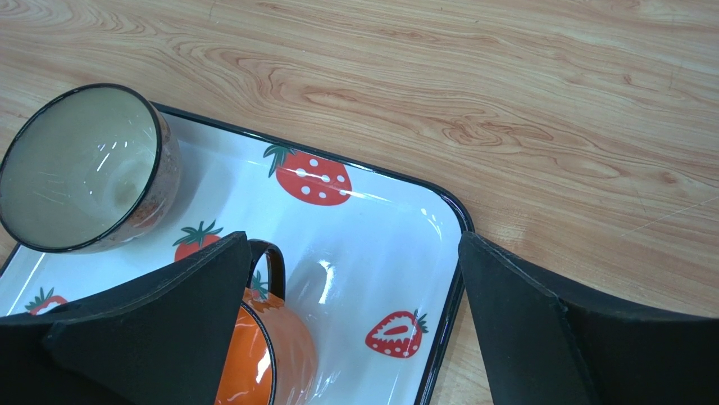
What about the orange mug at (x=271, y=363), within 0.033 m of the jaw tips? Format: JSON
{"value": false}
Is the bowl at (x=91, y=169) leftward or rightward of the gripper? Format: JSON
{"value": "left"}
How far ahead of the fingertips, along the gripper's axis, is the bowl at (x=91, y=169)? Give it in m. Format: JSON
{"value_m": 0.133}
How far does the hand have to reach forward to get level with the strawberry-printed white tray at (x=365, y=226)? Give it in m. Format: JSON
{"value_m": 0.078}
